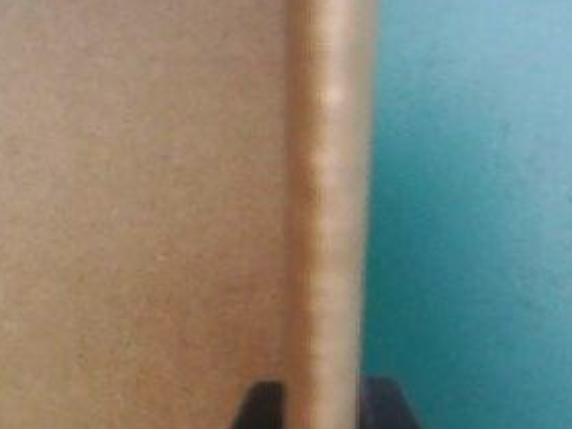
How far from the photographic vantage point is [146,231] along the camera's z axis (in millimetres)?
164

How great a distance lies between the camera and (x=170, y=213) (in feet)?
0.533

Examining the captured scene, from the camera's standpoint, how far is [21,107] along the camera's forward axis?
0.162 m

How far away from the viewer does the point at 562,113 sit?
30.0 centimetres

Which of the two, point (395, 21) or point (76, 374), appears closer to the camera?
point (76, 374)

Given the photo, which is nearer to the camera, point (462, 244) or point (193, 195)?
point (193, 195)

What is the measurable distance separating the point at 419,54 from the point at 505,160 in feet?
0.140

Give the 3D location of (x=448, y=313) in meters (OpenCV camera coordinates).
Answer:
(0.049, 0.030, 0.303)

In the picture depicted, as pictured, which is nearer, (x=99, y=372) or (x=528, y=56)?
(x=99, y=372)

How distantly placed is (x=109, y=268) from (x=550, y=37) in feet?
0.609

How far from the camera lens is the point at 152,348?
0.552ft

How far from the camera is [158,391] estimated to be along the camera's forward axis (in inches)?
6.69

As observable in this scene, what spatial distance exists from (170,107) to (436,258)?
16.2 centimetres

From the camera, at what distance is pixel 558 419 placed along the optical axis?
293mm

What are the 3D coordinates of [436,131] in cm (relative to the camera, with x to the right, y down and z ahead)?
(4.6, -2.6, 30.8)

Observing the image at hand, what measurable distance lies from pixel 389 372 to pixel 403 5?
0.374ft

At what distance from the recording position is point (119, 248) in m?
0.165
